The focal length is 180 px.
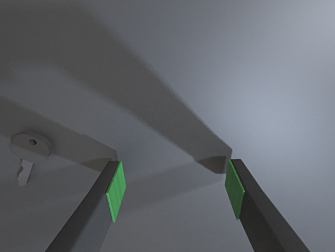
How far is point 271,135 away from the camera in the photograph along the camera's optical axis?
0.328ft

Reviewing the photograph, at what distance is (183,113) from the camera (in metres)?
0.095

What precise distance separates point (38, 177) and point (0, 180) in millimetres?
25

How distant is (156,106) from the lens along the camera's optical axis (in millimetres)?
93

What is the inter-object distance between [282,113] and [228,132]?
0.030 m

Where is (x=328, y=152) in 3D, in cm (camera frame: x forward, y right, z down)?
(10.5, 9.7, 1.6)

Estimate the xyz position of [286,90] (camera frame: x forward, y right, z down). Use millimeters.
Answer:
(88, 60, -18)

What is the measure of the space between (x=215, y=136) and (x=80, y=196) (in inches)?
3.89

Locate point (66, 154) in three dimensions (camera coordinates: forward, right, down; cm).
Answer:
(10.9, -5.9, 1.7)

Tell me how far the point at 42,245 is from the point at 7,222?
3.3 centimetres

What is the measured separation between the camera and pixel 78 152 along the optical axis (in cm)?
10.8

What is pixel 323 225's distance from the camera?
5.38 inches

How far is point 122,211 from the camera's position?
133 mm

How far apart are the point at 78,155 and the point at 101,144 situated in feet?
0.056

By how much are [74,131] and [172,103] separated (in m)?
0.056

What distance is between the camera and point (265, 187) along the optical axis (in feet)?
0.390

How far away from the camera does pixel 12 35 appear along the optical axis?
0.262 ft

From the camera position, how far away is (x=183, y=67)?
3.30 inches
